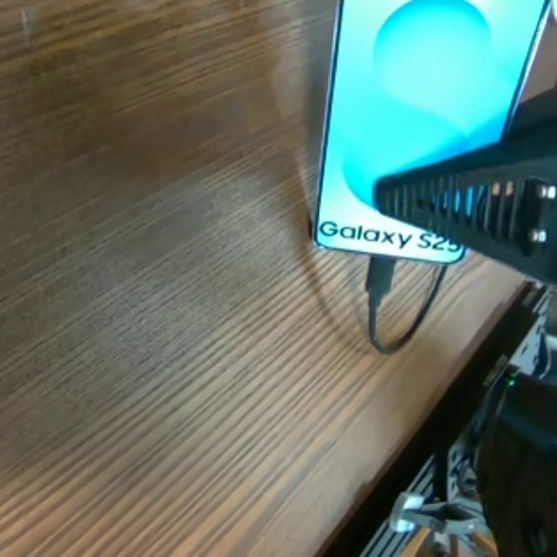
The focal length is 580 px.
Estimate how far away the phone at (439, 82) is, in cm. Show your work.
True size ≈ 6.8 cm
Opposite edges: (332, 68), (520, 93)
Size in the image = √((520 − 332)² + (93 − 68)²) = 190 px
Distance = focal length × true size ÷ size in the image = 580 × 6.8 ÷ 190 = 20.8 cm
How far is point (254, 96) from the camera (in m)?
0.229
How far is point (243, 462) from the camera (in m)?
0.284
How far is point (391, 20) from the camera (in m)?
0.201
